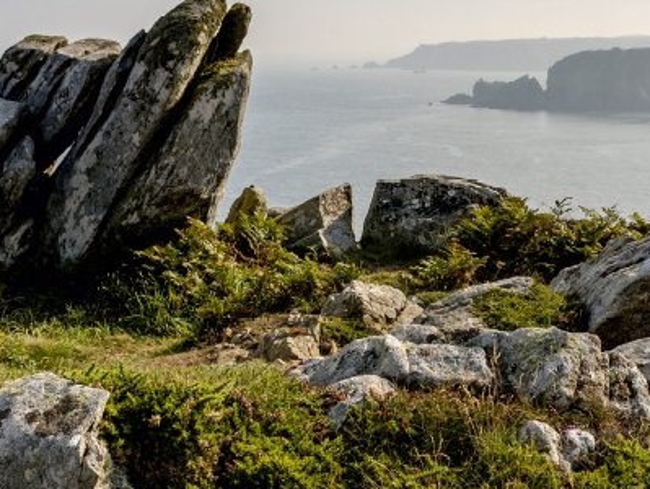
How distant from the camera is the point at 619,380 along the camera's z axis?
23.9 feet

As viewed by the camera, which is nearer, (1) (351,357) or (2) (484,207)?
(1) (351,357)

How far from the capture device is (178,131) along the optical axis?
1614 centimetres

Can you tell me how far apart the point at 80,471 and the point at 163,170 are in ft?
37.2

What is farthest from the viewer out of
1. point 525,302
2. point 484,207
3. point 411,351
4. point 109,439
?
point 484,207

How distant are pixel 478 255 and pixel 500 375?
9458 millimetres

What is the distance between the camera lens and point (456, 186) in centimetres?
2065

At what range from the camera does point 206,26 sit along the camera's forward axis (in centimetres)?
1644

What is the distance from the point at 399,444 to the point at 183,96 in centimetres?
1192

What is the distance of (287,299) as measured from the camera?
1487 centimetres

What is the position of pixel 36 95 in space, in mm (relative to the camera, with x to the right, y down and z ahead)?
(-6445, -3338, 16921)

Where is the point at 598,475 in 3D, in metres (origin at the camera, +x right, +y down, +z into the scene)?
(2.20, 1.85, 5.78)

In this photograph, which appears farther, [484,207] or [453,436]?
[484,207]

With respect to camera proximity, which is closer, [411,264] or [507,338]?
[507,338]

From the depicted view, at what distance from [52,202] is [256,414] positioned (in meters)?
11.1

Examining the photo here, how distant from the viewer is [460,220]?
779 inches

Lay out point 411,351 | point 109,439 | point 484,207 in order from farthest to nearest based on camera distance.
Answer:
point 484,207
point 411,351
point 109,439

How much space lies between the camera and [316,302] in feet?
48.2

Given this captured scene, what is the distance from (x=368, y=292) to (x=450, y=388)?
5771 mm

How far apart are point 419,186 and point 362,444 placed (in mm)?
15010

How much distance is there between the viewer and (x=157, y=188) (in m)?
16.1

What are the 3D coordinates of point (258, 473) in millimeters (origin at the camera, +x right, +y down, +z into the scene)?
(-506, 1762, 5673)

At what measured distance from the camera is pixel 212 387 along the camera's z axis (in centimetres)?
655
